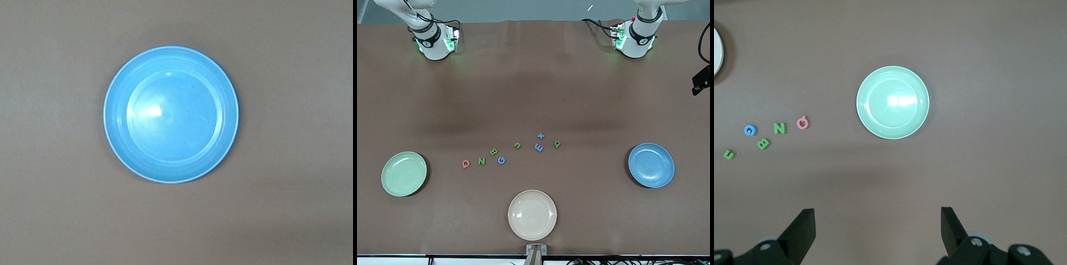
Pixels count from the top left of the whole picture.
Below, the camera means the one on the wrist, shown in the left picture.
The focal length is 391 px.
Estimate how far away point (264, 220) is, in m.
0.611
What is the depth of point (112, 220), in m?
0.617
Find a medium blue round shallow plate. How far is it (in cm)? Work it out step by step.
Position in the image: (171, 115)
Edge pixels: (103, 114), (238, 114)
Size in the image = 238 − 103 = 135 px
Real size ≈ 20.2 cm
Depth = focal length × real size / size in the image = 391 × 20.2 / 135 = 58.5 cm
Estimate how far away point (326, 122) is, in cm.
59.2
